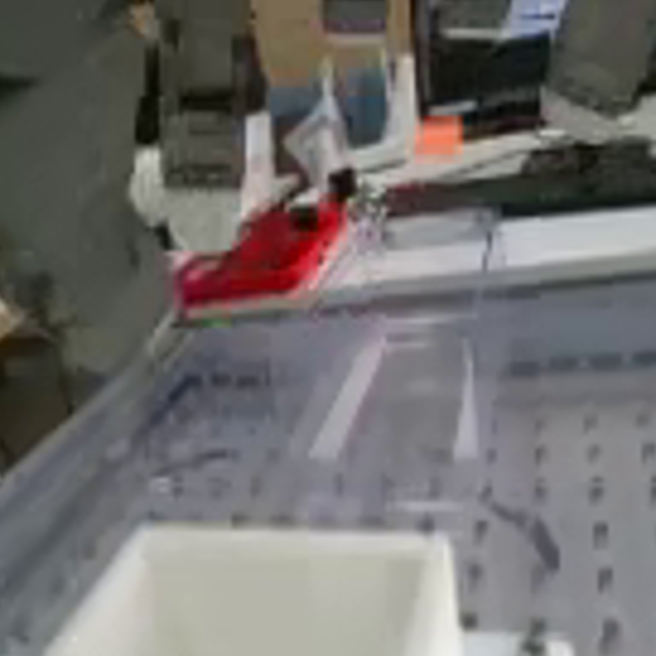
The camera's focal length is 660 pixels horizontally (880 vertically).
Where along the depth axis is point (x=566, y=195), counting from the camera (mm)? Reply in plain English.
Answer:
The depth is 895mm.
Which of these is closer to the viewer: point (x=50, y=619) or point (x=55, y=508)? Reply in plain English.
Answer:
That's point (x=50, y=619).
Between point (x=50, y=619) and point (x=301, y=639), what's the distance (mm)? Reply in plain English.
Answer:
Estimated: 150mm.
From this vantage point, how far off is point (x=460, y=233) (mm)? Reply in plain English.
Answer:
I'd say 464mm.
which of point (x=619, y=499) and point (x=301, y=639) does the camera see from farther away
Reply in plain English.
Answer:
Point (x=619, y=499) sits farther back.
